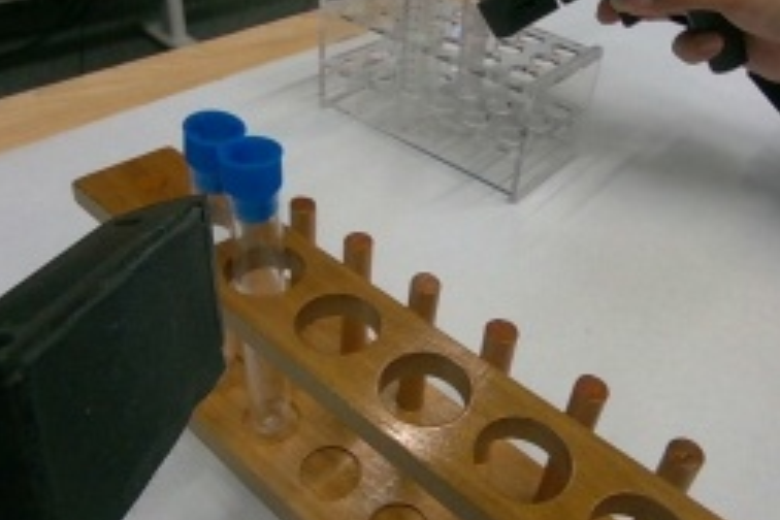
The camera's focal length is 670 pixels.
The blue cap at pixel (x=252, y=156) width?
Answer:
1.4 centimetres.
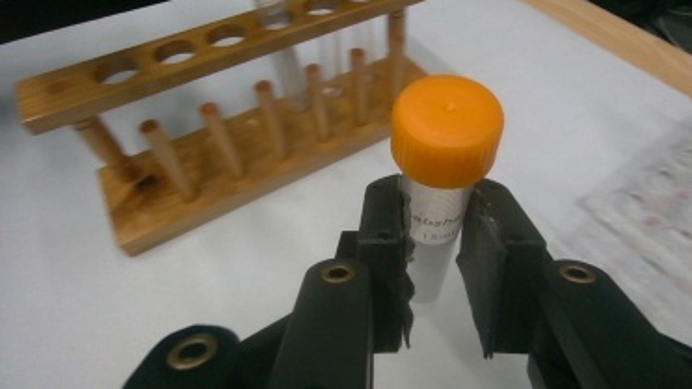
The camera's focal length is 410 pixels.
The orange-capped tube at pixel (x=447, y=118) width?
Answer:
1.6 centimetres.
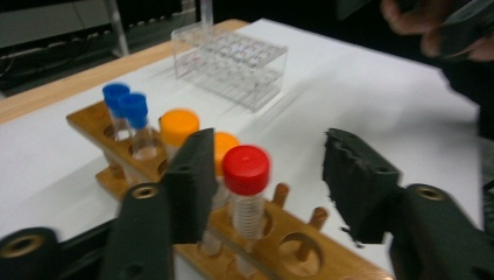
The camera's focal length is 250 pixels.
The red screw cap at pixel (x=246, y=160) width?
Answer:
1.9 centimetres.
